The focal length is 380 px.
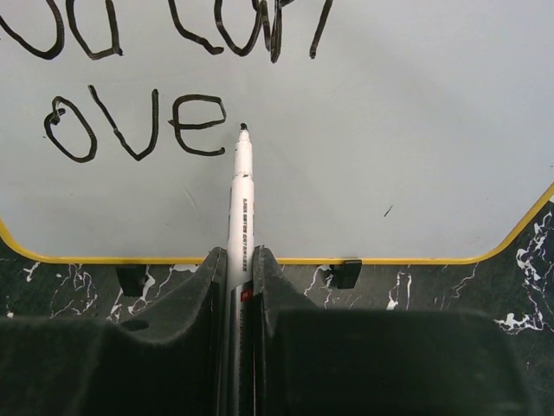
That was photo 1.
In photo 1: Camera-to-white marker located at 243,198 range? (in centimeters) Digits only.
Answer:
14.7
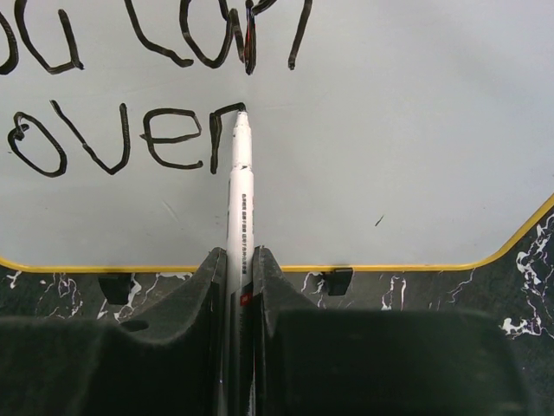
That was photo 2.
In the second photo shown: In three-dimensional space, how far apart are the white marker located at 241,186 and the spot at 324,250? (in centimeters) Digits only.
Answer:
12.2
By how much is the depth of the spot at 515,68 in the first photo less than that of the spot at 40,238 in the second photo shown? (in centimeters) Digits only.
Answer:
3.7
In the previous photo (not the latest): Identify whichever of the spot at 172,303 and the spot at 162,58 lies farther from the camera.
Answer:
spot at 162,58
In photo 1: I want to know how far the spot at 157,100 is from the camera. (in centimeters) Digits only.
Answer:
17.4
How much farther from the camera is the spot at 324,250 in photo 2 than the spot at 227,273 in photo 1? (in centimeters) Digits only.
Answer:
12.6
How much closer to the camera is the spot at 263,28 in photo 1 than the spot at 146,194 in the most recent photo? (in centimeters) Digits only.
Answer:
4.2
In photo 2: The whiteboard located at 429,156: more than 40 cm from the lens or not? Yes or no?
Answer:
no
